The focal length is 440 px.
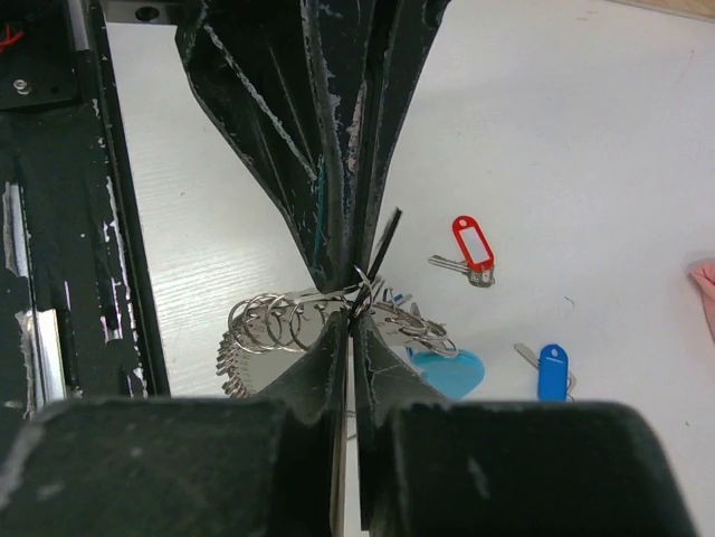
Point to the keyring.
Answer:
[268, 324]

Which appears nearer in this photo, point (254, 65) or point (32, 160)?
point (254, 65)

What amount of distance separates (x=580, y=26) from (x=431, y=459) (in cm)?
52.2

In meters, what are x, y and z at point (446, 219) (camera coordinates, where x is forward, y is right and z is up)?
(0.350, 0.071, 0.040)

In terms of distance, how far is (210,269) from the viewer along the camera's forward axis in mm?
314

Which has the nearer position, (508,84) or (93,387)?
(93,387)

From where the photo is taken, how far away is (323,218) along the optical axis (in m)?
0.119

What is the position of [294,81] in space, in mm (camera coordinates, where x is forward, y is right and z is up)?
(108, -16, 47)

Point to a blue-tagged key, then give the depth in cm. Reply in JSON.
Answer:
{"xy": [551, 370], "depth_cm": 32.2}

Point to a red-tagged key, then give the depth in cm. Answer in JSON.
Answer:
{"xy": [472, 246], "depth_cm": 34.4}

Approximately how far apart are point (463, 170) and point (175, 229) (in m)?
0.233

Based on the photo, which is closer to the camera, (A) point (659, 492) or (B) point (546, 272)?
(A) point (659, 492)

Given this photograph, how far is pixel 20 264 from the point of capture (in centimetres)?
29.2

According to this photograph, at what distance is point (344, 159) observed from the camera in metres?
0.107

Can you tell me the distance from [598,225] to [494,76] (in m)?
0.163

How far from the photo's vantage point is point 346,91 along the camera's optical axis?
0.097m

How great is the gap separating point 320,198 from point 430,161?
266 mm

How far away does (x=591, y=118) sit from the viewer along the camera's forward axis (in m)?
0.400

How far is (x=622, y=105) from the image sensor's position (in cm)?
40.9

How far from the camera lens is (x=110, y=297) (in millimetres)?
297
